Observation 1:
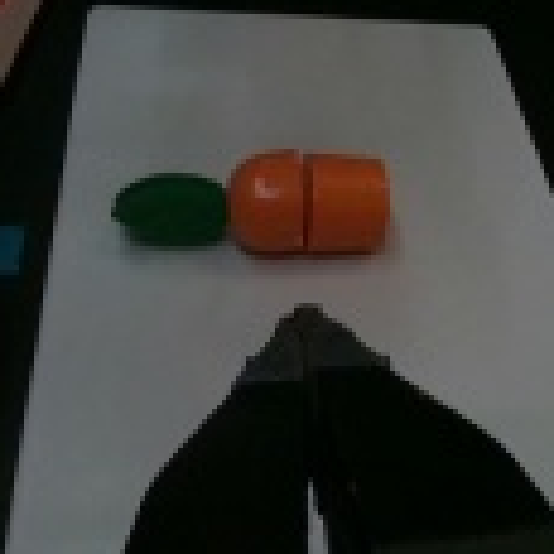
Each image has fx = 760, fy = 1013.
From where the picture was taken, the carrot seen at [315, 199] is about 14.4 inches away.
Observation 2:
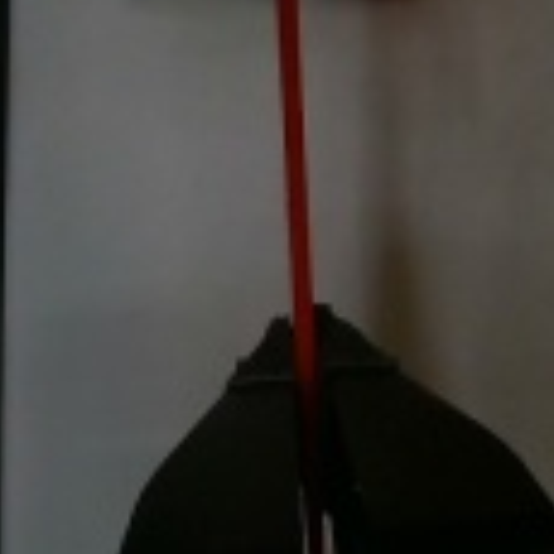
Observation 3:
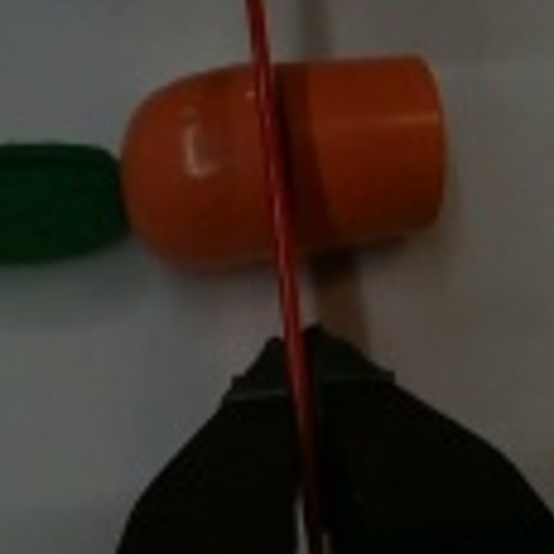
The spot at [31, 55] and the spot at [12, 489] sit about 4.1 inches from each other.
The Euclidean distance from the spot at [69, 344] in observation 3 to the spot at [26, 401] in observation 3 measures 0.6 inches.
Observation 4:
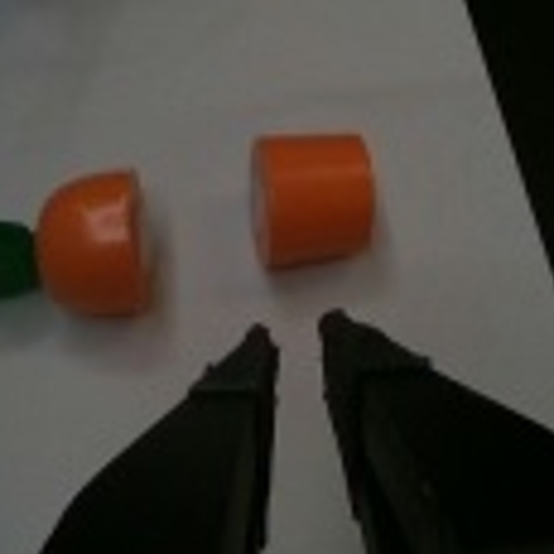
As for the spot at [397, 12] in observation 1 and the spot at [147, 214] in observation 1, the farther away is the spot at [397, 12] in observation 1.
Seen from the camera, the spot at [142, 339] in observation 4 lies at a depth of 11.0 inches.
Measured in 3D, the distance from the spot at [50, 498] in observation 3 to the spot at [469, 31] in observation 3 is 6.6 inches.
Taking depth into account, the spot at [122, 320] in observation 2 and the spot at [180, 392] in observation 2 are 1.0 inches apart.
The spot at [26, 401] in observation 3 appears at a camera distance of 7.9 inches.
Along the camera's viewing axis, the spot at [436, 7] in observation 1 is 21.3 inches out.
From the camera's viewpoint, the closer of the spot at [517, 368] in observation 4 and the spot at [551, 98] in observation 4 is the spot at [517, 368] in observation 4.
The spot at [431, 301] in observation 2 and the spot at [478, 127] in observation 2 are 1.8 inches apart.
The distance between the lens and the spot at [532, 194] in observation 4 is 12.8 inches.
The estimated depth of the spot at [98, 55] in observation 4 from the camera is 13.3 inches.
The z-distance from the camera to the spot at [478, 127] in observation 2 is 9.5 inches.
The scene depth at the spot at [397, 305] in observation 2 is 9.2 inches.
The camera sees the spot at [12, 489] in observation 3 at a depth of 7.6 inches.
